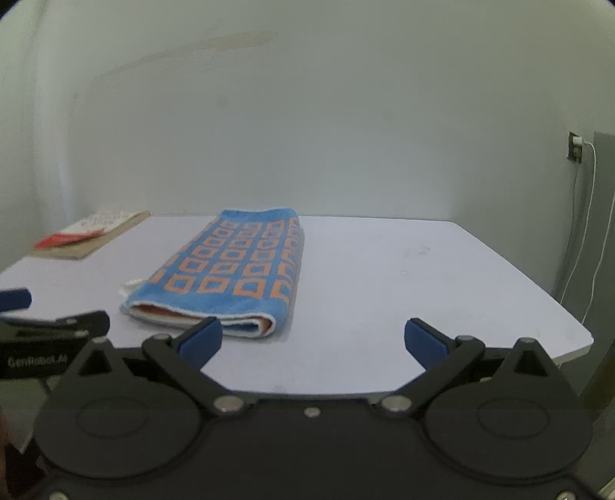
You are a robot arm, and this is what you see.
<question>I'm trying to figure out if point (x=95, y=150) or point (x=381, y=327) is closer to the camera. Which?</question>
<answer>point (x=381, y=327)</answer>
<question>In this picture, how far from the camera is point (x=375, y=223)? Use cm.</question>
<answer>66.6</answer>
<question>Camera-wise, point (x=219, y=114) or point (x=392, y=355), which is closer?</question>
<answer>point (x=392, y=355)</answer>
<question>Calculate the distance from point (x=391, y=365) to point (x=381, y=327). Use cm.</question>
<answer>6.3</answer>
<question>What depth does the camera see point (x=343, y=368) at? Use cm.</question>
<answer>25.5</answer>
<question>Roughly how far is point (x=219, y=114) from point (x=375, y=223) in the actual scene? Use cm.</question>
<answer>46.5</answer>
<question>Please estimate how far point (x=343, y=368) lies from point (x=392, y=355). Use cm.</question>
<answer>5.4</answer>
